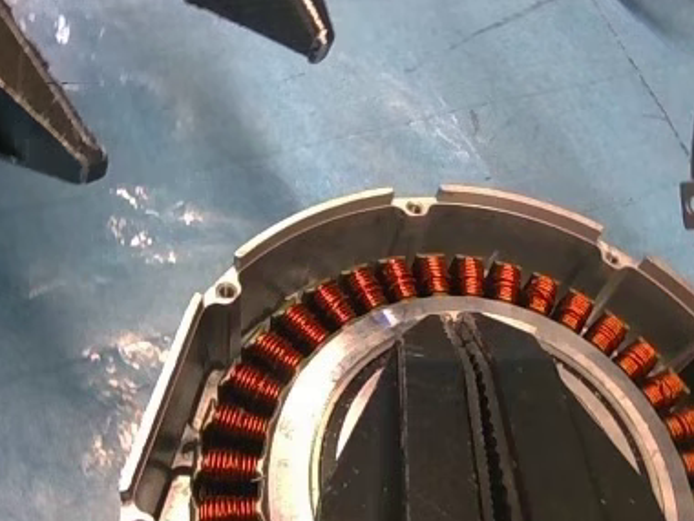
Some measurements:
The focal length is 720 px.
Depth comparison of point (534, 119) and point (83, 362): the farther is point (534, 119).
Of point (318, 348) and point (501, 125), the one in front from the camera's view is point (318, 348).
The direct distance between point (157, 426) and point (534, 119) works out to 122 mm.
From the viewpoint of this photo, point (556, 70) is 188 mm away.
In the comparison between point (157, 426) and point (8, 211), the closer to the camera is point (157, 426).
